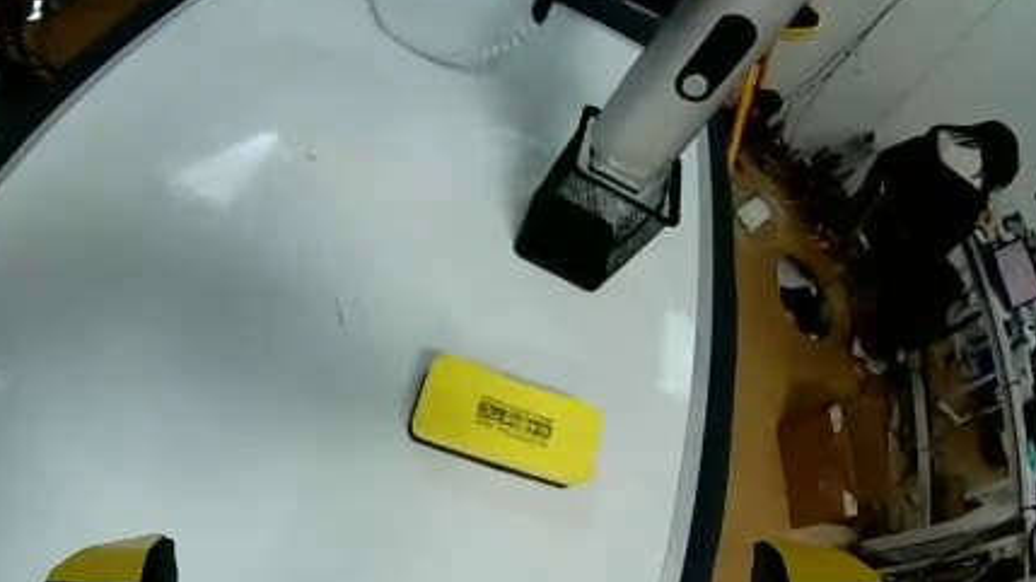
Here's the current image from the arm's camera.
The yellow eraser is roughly 51 millimeters across.
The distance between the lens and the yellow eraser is 282 millimeters.
